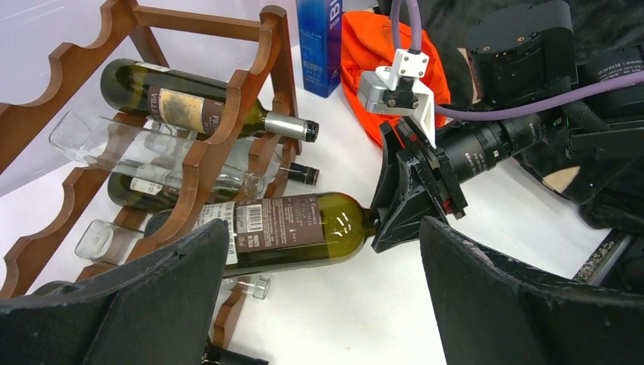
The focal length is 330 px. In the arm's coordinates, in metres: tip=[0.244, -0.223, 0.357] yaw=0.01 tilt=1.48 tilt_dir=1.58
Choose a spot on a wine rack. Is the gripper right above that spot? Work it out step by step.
Wine rack: pixel (220, 144)
Going straight down, the gripper lands at: (330, 342)
Gap right in the image ~ -0.098 m
Gap up in the image ~ 0.133 m
Image right, in the arm's axes = (cos(yaw), sin(yaw)) = (cos(0.01), sin(0.01)) = (1.000, 0.010)
Image up, in the arm's axes = (-sin(yaw), cos(yaw)) = (-0.010, 1.000)
Move = gap right * image right + gap up * image up = -0.098 * (1.000, 0.010) + 0.133 * (-0.010, 1.000) = (-0.099, 0.132) m
Goal = tip + move = (0.244, -0.223) + (-0.099, 0.132) = (0.145, -0.091) m
Length of the move = sqrt((-0.099)**2 + 0.132**2) = 0.165 m
Lined up (within 0.02 m)? 0.165 >= 0.02, so no
